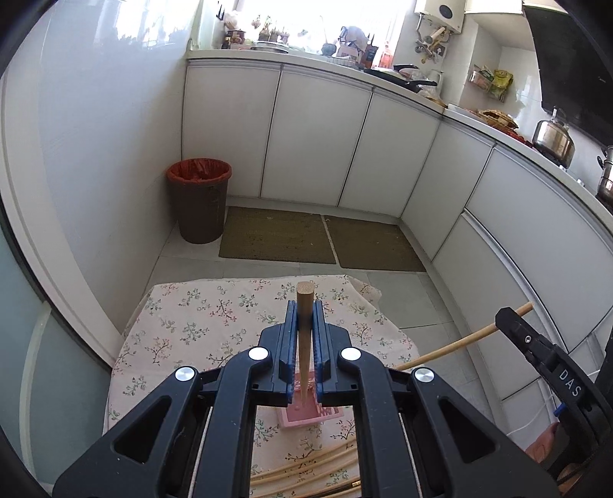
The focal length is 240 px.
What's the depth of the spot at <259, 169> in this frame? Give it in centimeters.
102.8 cm
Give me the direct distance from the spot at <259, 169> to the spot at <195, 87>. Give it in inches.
19.2 in
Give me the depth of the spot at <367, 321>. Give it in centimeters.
49.1 cm
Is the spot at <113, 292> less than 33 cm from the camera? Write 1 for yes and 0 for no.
0
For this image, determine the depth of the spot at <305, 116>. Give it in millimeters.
884 mm
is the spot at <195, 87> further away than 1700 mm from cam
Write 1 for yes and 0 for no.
0
